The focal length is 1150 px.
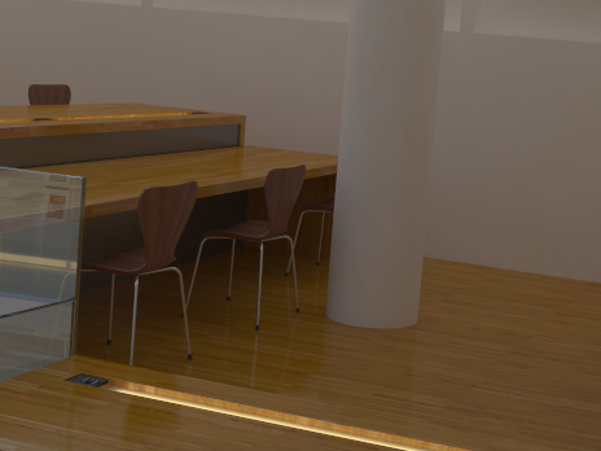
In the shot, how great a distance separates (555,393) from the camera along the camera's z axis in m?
4.33

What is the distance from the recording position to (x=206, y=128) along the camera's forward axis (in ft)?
21.1

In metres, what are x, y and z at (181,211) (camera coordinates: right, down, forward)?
(-0.43, -0.05, 4.28)

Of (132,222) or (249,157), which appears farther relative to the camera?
(249,157)

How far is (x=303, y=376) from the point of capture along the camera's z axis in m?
4.35

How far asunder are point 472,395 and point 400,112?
54.3 inches

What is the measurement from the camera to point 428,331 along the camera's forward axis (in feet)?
16.9

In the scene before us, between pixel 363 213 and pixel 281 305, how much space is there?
685 millimetres

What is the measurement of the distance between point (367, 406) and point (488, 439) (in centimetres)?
102

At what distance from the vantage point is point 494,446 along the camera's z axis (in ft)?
9.87

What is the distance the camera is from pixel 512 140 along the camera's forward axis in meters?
6.70

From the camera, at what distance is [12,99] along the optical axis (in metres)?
8.16

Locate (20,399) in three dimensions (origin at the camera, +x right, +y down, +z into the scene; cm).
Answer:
(-74, 46, 317)

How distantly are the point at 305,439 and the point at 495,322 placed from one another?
2612mm

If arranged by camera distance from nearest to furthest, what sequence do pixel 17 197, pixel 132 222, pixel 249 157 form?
1. pixel 17 197
2. pixel 132 222
3. pixel 249 157

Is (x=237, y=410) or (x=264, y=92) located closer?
(x=237, y=410)

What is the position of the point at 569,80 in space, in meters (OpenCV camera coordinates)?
(1.55, -0.84, 6.52)

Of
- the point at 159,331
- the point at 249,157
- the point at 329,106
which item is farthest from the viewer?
the point at 329,106

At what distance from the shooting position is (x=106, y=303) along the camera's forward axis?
5.29 metres

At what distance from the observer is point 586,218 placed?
6564 millimetres

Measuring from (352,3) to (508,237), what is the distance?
224 cm

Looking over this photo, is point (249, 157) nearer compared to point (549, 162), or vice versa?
point (249, 157)

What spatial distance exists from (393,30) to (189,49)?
111 inches
